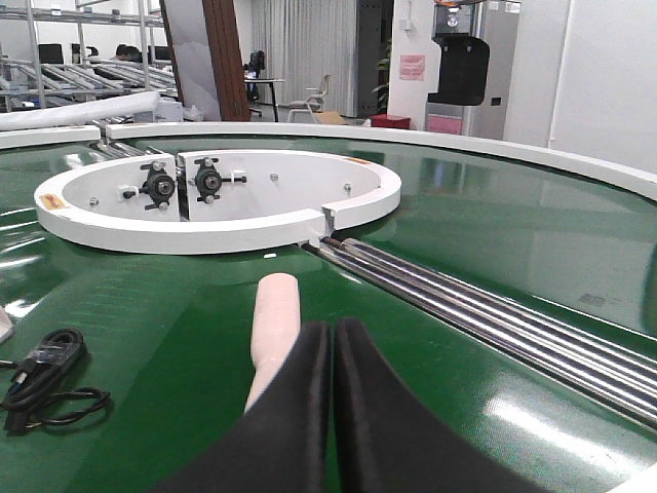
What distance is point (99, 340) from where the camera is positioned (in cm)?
47.6

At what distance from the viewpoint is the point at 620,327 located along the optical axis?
0.525 metres

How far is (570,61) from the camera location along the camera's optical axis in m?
3.262

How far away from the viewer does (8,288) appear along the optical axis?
0.574m

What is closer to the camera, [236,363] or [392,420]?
[392,420]

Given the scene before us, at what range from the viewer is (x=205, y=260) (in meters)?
0.657

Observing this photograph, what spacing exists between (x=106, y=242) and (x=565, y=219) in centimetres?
72.7

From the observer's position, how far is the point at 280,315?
40.5 centimetres

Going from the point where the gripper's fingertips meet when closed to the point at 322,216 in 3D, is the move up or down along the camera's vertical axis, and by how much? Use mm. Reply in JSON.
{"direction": "up", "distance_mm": 49}

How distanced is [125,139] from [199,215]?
0.528 meters

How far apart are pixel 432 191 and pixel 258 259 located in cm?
49.8

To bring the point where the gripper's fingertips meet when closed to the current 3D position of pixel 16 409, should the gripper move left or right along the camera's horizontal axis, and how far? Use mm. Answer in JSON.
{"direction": "left", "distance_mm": 224}

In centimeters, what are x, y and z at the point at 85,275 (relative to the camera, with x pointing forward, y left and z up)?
(60.5, 29.0, -5.6)

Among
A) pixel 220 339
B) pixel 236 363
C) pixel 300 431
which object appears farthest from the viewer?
pixel 220 339

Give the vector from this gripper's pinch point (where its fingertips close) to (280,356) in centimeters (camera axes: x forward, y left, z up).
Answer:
(22.5, 3.3, -5.7)

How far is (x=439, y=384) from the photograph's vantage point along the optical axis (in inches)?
16.65

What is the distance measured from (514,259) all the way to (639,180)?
1.783ft

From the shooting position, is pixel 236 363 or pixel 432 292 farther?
pixel 432 292

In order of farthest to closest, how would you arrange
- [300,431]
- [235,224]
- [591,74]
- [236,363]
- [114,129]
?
1. [591,74]
2. [114,129]
3. [235,224]
4. [236,363]
5. [300,431]

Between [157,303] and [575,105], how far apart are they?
3.388 meters

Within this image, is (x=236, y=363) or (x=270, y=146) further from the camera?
(x=270, y=146)

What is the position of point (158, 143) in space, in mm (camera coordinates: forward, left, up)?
(1509, 507, 255)

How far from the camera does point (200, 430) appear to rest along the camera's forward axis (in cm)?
36.5

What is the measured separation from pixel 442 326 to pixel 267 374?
24.4 cm

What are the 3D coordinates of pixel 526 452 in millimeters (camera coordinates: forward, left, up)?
(353, -136, -154)

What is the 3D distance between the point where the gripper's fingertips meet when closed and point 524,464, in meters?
0.288

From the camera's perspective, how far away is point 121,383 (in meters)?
0.416
